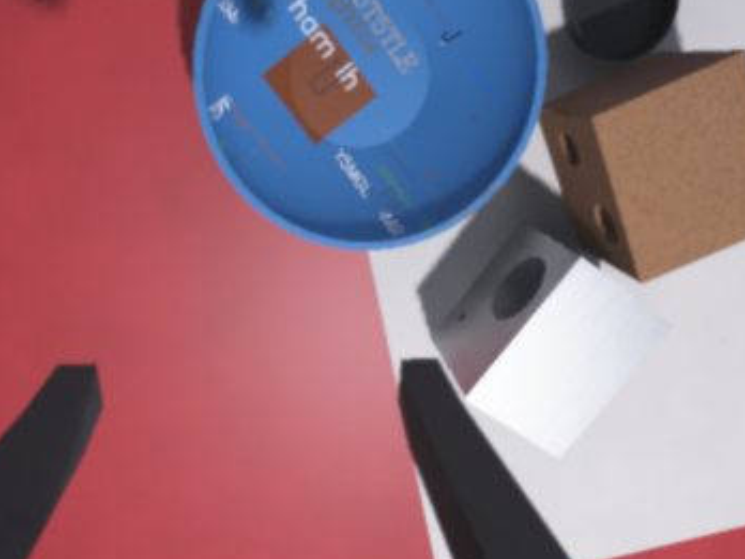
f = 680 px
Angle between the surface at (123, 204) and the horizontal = 0°
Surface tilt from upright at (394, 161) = 53°
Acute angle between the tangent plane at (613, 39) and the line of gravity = 90°
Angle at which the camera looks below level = 70°
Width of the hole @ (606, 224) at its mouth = 2.1 cm
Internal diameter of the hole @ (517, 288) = 3.8 cm
